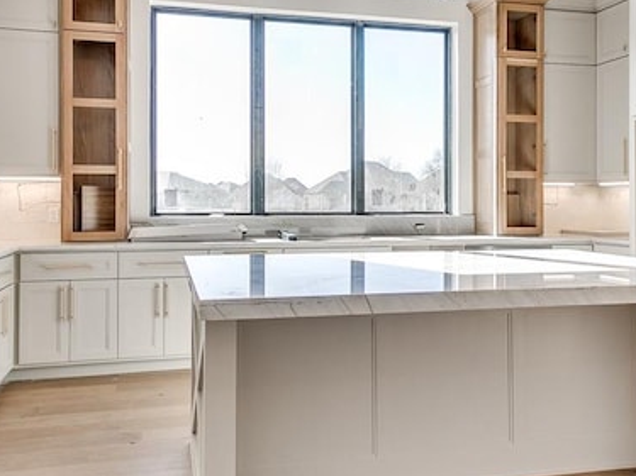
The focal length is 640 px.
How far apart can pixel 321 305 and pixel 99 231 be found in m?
3.02

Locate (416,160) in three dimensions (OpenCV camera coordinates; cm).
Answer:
(82, -66, 532)

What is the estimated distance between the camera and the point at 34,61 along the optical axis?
4206mm

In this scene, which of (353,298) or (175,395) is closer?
(353,298)

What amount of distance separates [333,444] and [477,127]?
3.46 meters

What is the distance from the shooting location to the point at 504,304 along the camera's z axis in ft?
6.31

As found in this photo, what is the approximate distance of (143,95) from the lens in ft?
15.2

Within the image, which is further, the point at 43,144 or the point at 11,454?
the point at 43,144

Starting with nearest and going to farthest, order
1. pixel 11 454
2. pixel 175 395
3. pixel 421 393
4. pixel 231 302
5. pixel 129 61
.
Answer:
pixel 231 302 < pixel 421 393 < pixel 11 454 < pixel 175 395 < pixel 129 61

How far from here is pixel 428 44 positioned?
5.28m

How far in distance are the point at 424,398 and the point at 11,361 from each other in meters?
2.67

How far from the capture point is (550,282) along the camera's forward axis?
2.08 metres

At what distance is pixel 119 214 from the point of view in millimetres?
4409

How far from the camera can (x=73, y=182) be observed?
4.38 meters

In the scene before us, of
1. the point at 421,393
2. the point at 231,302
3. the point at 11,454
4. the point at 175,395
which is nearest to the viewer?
the point at 231,302

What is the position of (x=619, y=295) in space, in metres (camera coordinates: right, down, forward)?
(0.94, 0.18, 2.01)

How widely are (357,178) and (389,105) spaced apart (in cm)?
67

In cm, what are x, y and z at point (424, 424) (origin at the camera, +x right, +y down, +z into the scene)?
(42, 72, 256)

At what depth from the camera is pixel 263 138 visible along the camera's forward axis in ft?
16.3

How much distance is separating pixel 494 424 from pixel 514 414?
0.31 feet

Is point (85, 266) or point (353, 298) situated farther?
point (85, 266)

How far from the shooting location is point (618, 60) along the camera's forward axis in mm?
4920

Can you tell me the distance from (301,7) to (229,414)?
3660 mm
